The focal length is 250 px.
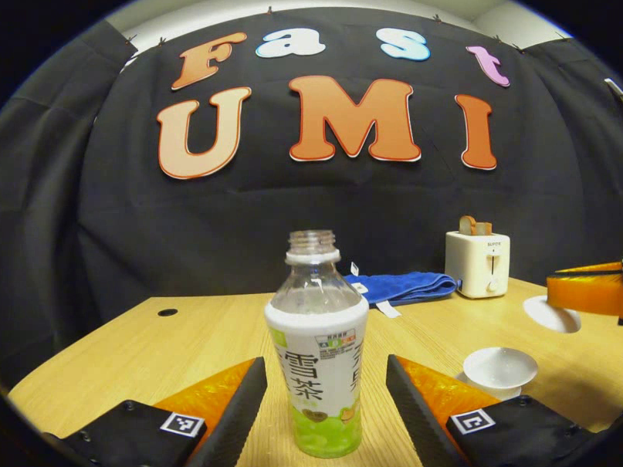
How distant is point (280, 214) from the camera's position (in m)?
0.612

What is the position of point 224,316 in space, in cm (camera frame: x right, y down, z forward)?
(-19.1, 20.0, 48.1)

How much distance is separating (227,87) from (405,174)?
0.606 m

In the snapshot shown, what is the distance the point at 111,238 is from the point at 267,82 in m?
0.711

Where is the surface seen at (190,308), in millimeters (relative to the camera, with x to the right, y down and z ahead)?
(-303, 202, 532)

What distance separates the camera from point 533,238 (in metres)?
0.553

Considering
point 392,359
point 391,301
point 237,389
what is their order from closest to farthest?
1. point 237,389
2. point 392,359
3. point 391,301

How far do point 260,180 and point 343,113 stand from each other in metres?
0.296

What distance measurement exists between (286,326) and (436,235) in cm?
64.9

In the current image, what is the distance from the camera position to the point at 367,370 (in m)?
0.260

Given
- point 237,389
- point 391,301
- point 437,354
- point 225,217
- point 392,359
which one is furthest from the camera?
point 225,217

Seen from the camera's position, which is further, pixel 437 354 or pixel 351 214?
pixel 351 214

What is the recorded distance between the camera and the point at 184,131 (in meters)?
0.600

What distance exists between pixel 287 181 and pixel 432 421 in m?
0.597

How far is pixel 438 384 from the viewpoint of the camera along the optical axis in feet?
0.288

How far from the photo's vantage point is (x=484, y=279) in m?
0.451

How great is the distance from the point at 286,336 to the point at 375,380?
0.209 meters

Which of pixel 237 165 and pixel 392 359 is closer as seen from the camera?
pixel 392 359

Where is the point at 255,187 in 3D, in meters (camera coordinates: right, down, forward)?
(-0.140, -0.131, 0.602)

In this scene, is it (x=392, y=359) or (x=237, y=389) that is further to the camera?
(x=392, y=359)

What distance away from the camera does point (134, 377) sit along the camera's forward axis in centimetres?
22.7

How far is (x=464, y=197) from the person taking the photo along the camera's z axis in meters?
0.613

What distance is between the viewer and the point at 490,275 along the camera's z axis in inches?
17.55
